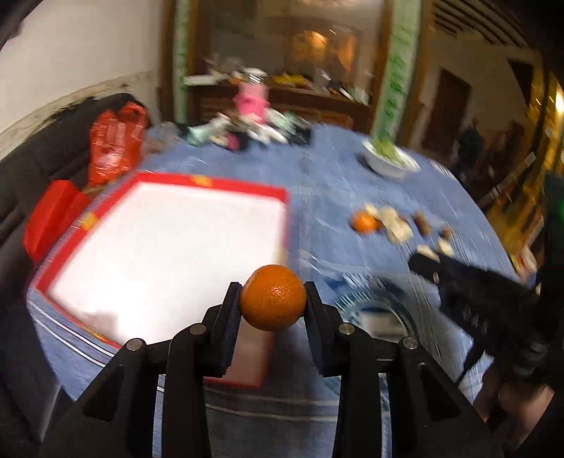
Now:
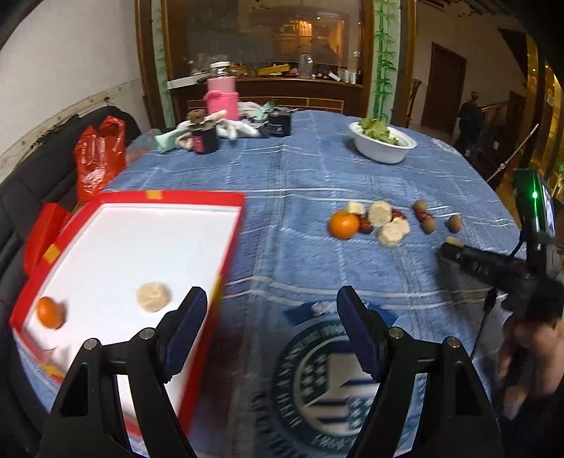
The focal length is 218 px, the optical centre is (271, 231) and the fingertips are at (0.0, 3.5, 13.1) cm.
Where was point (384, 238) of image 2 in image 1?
[392, 236]
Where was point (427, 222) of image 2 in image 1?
[425, 229]
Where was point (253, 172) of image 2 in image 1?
[285, 173]
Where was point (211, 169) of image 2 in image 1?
[246, 165]
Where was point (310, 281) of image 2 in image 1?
[340, 259]
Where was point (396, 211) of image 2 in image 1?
[400, 217]
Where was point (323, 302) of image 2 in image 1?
[352, 274]
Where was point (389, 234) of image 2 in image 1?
[395, 233]
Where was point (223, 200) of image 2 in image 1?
[269, 192]
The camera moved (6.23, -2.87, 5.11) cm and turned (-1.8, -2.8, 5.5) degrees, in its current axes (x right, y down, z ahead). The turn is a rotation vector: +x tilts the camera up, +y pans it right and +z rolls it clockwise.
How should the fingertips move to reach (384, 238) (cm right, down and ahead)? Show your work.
Same point in image 1: (392, 236)
Lens distortion: too large to triangulate
Estimated depth ≈ 22.2 cm
Right of the camera ≈ 12.7 cm
Down from the camera ≈ 0.9 cm
Offset = (right, down, depth) − fingertips = (12.7, 0.9, 22.2) − (0.0, 3.5, 13.1) = (12.7, -2.6, 9.1) cm
Is that point where the fingertips would close? no
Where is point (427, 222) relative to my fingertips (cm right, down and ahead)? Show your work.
Same point in image 1: (425, 229)
Lens distortion: too large to triangulate
Estimated depth ≈ 23.6 cm
Right of the camera ≈ 20.9 cm
Down from the camera ≈ -1.2 cm
Offset = (right, down, depth) − fingertips = (20.9, -1.2, 23.6) − (0.0, 3.5, 13.1) = (20.9, -4.7, 10.5) cm
Is that point where the fingertips would close? no
